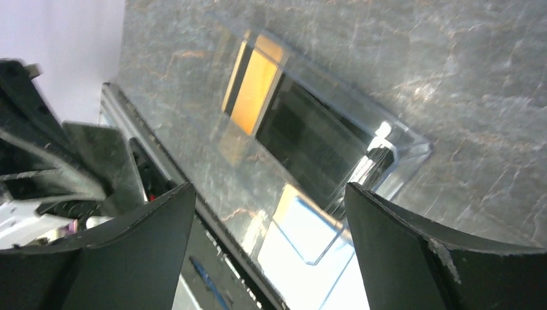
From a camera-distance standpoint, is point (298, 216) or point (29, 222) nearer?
point (298, 216)

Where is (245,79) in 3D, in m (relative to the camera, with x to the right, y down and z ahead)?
(-0.029, -0.082, 0.297)

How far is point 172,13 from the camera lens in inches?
15.45

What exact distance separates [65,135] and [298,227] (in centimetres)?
20.6

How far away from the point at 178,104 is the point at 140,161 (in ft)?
0.507

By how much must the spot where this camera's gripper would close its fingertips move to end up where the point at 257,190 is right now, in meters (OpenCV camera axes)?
(-0.015, 0.019, 0.150)

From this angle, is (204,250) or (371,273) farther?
(204,250)

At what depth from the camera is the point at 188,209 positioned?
0.134 m

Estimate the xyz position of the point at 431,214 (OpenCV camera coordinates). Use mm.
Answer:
(104, 38, 181)

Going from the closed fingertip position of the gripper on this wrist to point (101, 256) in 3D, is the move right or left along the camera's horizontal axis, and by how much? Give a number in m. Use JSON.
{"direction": "left", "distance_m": 0.040}

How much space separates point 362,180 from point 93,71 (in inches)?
25.48

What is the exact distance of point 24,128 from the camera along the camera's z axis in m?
0.195

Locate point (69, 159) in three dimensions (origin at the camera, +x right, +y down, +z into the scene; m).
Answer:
(-0.145, 0.002, 0.198)

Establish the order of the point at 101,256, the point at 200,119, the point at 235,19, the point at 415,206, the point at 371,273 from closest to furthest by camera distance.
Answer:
the point at 101,256 → the point at 371,273 → the point at 415,206 → the point at 235,19 → the point at 200,119

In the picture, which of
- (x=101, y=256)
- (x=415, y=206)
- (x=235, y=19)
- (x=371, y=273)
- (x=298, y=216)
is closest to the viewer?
(x=101, y=256)

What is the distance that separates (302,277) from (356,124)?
152 mm

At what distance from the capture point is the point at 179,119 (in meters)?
0.406

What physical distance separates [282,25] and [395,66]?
0.379 ft

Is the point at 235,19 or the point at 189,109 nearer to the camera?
the point at 235,19

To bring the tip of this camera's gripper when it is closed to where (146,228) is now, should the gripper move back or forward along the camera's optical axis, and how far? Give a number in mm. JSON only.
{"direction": "back", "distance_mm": 59}

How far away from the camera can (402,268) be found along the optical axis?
3.31 inches

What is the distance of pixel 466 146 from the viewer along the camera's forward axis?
0.164 metres

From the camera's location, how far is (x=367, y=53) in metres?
0.201

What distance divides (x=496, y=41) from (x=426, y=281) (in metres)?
0.149

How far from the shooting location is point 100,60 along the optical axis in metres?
0.608

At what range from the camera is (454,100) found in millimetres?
167

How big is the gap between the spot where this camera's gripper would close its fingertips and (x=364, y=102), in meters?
0.107
